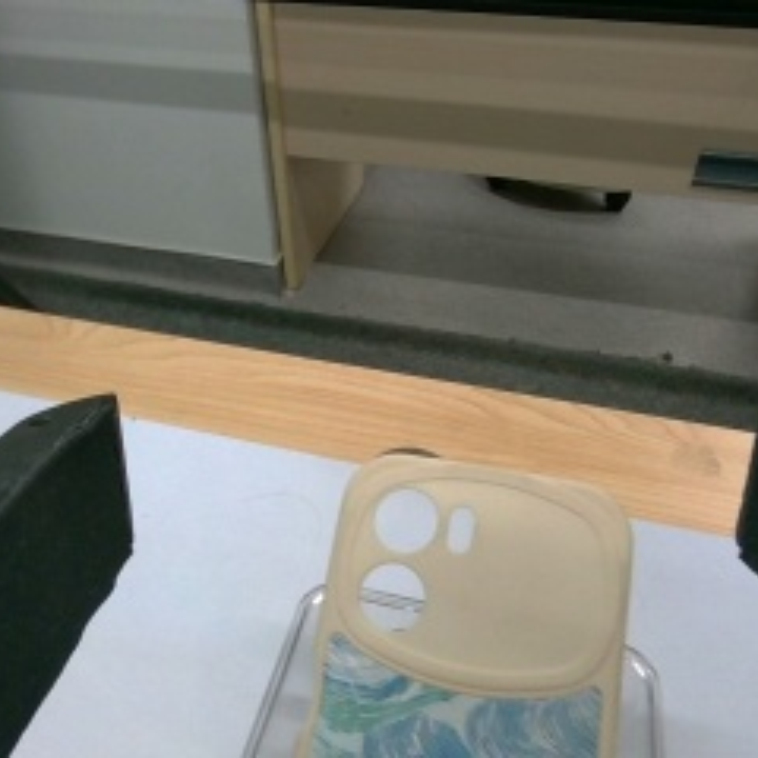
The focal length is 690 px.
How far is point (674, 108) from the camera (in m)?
1.16
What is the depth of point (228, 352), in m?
0.44
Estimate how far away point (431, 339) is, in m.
1.47
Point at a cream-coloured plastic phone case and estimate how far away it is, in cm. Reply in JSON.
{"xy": [491, 680], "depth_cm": 17.7}
